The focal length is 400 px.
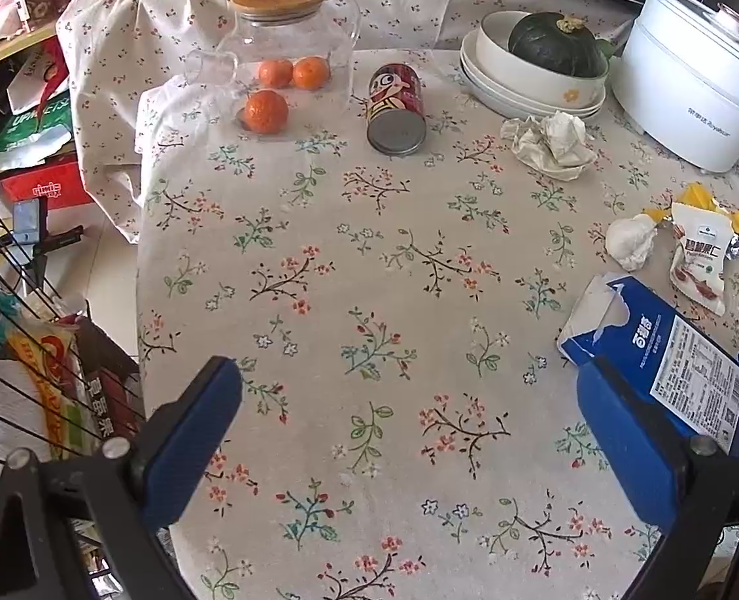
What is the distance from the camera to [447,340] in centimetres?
25.6

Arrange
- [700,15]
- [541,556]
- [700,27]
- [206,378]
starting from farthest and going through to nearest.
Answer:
[700,15]
[700,27]
[541,556]
[206,378]

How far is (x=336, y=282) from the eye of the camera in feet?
0.896

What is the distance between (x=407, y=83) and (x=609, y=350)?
0.272 metres

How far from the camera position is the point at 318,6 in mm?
262

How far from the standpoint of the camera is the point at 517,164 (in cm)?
34.1

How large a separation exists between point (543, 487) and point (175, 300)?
26.8 centimetres

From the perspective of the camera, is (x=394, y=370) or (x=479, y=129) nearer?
(x=394, y=370)

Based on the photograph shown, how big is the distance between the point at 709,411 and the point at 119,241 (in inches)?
34.21

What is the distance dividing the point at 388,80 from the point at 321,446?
0.297 metres

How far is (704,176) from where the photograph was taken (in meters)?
0.360

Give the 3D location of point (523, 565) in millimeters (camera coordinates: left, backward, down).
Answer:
(-83, -185, 159)

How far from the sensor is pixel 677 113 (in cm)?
31.8

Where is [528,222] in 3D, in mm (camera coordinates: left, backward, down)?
(-130, -307, -62)

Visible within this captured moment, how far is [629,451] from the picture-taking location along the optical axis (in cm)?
7.6

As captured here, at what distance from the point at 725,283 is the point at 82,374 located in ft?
2.065

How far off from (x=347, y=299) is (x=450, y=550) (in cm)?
17.1

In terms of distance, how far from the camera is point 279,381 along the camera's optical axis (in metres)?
0.238

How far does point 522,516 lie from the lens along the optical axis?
201mm

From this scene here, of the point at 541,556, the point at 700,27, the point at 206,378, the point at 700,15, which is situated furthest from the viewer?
the point at 700,15

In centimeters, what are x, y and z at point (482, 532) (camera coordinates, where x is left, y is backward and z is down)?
(-6.0, -19.7, 13.6)

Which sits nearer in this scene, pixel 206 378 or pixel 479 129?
pixel 206 378

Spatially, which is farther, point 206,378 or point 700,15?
point 700,15
